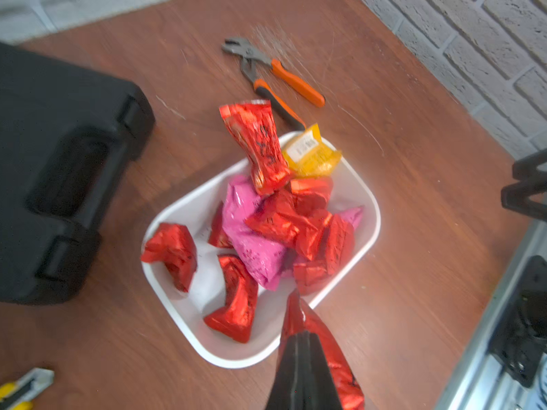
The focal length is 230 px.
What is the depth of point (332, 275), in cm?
23.5
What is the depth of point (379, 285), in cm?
32.6
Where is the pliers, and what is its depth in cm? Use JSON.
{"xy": [237, 46], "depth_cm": 39.6}
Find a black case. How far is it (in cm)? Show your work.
Location: (68, 120)
Edges: (67, 63), (67, 299)
Span in pixels = 299 - 63 = 236 px
Physical span ≈ 24.0 cm
Distance = focal length · physical span / span in pixels = 230 · 24.0 / 236 = 23.4 cm
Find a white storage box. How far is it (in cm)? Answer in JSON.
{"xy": [191, 212], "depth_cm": 24.6}
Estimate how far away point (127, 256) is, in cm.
26.7
